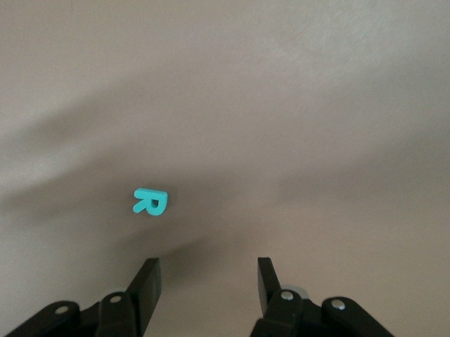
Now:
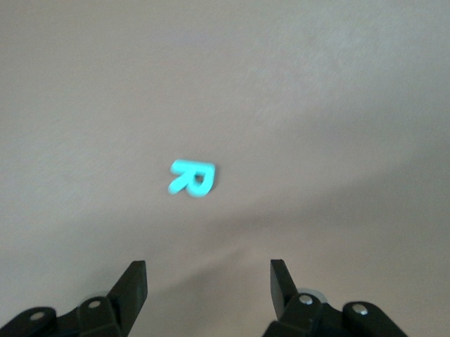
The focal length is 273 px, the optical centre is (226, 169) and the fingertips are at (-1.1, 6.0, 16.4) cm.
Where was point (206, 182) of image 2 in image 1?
[160, 206]
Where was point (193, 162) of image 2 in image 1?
[150, 190]
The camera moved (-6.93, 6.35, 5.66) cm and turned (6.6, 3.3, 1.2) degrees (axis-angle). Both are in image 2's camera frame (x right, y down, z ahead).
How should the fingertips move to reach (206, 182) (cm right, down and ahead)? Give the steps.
Match in image 1: (160, 206)
Lens distortion: small
Corrected for the turn = (160, 206) rotated by (-6.6, -3.3, -1.2) degrees = (143, 241)
Shift in x = 143 - 206 = -63 px
Pixels from centre = 143 - 226 = -83 px
Depth = (focal length * move right - pixels from centre * move ahead) / shift = (273 * (-6.93) - (-83) * 5.66) / (-63) = (-1891.89 - (-469.78)) / (-63) = -1422.11 / (-63) = 22.6 cm
Right of the camera = (x - centre x) * depth / focal length = (206 - 226) * 22.6 / 273 = -1.7 cm
Down from the camera = (y - centre y) * depth / focal length = (182 - 169) * 22.6 / 273 = 1.1 cm
Offset = (right, down, depth) - fingertips = (-1.7, 1.1, 22.6) - (-1.1, 6.0, 16.4) = (-0.6, -4.9, 6.2) cm
Is that point where the fingertips would close? no
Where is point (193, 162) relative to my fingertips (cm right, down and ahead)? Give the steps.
Match in image 1: (150, 190)
Lens distortion: small
Corrected for the turn = (150, 190) rotated by (-6.6, -3.3, -1.2) degrees = (132, 225)
Shift in y = 225 - 162 = 63 px
Pixels from centre = 225 - 169 = 56 px
Depth = (focal length * move down - pixels from centre * move ahead) / shift = (273 * 6.35 - 56 * 5.66) / 63 = (1733.55 - 316.96) / 63 = 1416.59 / 63 = 22.5 cm
Right of the camera = (x - centre x) * depth / focal length = (193 - 226) * 22.5 / 273 = -2.7 cm
Down from the camera = (y - centre y) * depth / focal length = (162 - 169) * 22.5 / 273 = -0.6 cm
Offset = (right, down, depth) - fingertips = (-2.7, -0.6, 22.5) - (-1.1, 6.0, 16.4) = (-1.6, -6.6, 6.1) cm
Is that point where the fingertips would close? no
